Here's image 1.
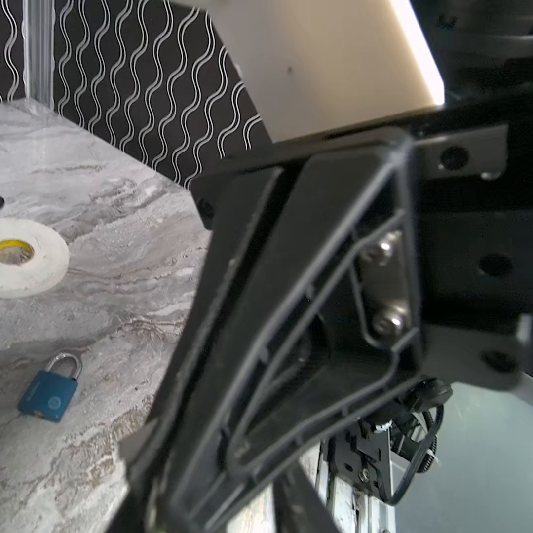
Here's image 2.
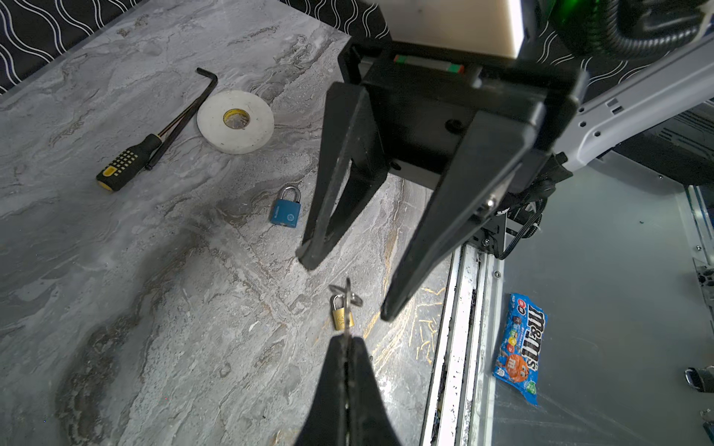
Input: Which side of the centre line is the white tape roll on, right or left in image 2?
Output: Left
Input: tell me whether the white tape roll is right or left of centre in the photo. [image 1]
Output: Left
